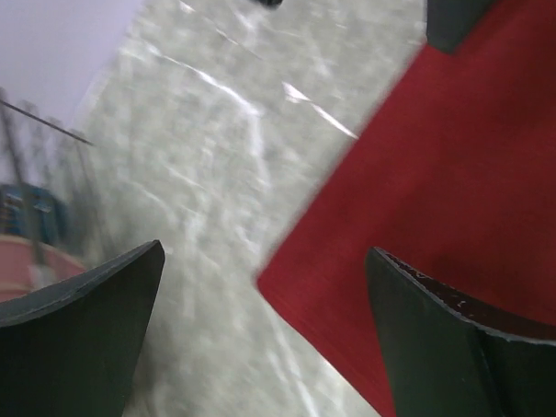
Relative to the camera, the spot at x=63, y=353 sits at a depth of 8.2 centimetres.
